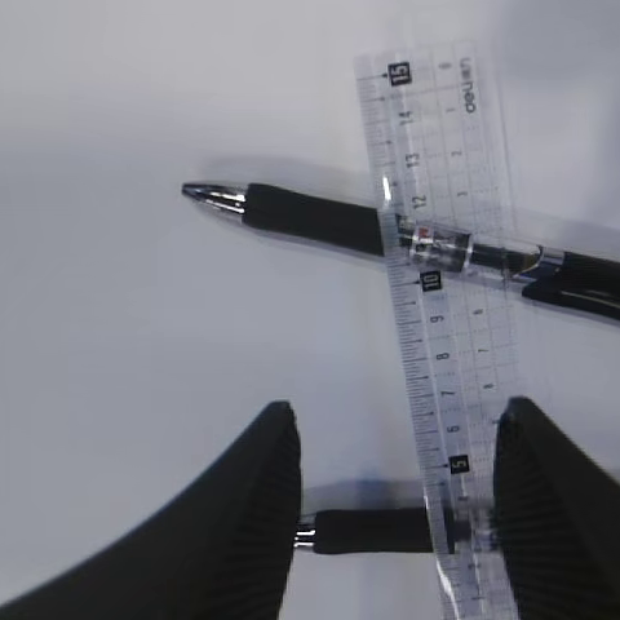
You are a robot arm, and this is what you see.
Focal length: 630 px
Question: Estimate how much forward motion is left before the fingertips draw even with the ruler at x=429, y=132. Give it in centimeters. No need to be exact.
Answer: 6

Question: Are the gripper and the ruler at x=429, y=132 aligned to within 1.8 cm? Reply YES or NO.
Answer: NO.

